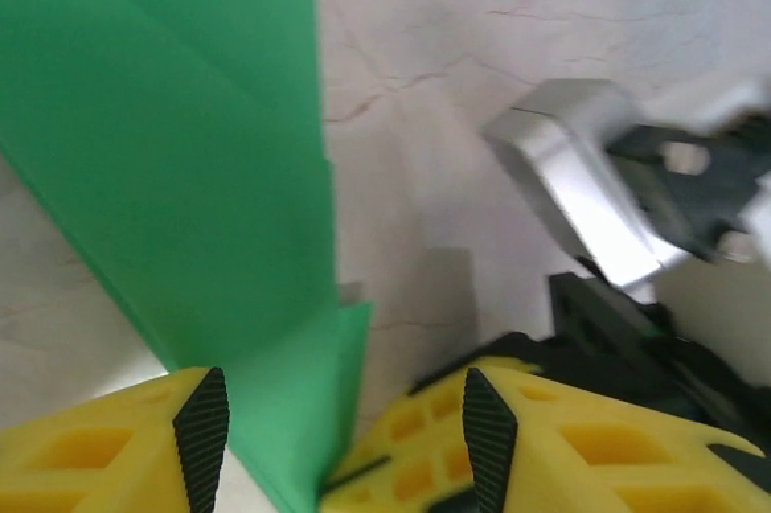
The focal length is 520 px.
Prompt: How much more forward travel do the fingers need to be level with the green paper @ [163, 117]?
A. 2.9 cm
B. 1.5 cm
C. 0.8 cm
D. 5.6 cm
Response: A.

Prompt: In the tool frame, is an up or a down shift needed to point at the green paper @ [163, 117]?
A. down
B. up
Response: B.

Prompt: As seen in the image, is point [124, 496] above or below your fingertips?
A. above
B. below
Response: B.

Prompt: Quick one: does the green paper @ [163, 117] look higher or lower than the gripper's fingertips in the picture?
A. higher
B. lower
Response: A.

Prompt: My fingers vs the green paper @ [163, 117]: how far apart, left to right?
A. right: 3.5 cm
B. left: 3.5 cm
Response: B.

